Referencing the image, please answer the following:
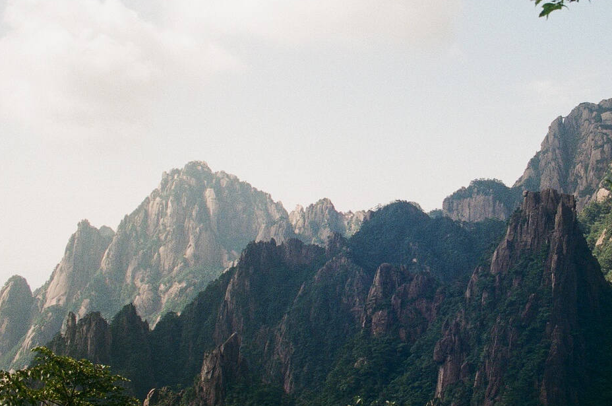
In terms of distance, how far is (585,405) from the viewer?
59.1 meters

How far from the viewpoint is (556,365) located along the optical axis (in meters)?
61.9

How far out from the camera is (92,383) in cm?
1971

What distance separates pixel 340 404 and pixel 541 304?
33291 millimetres

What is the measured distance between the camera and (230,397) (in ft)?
249

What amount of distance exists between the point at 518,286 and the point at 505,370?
1382 cm

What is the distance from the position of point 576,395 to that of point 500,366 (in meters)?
10.0

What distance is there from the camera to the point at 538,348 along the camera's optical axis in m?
66.2

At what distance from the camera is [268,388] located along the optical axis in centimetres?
8082

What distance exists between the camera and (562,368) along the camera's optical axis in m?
62.0

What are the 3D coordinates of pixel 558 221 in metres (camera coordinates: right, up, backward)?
(36.92, -2.77, -72.97)

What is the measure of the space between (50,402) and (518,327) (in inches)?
2514

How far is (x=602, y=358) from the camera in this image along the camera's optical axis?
63.8 meters

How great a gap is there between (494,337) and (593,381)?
45.2ft

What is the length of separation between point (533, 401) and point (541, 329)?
10534 millimetres

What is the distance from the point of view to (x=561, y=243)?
234 ft

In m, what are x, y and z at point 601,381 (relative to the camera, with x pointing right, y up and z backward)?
(36.38, -22.08, -60.95)

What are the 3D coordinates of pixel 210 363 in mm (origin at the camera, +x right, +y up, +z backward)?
(-12969, -22762, -78922)
